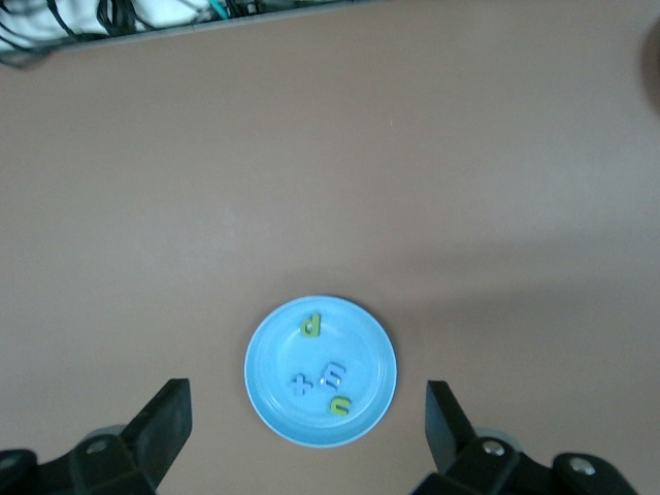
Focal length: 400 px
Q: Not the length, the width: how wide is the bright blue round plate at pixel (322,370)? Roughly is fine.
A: 20 cm
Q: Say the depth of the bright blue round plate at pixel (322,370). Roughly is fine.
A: 54 cm
